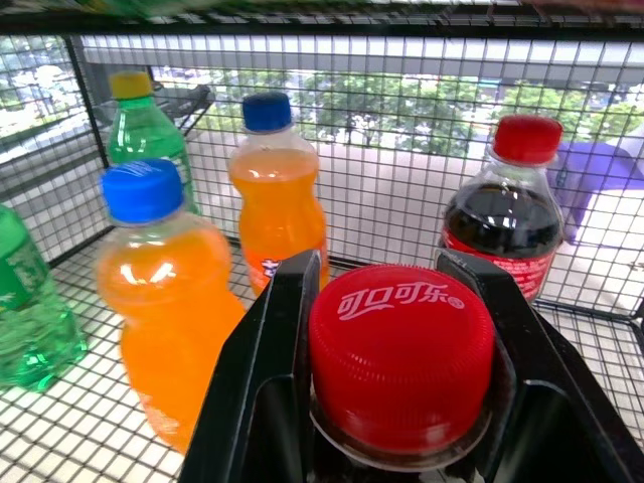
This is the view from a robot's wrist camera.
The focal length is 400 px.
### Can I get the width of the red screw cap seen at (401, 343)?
1.1 in

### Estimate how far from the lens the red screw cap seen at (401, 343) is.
2.4 in

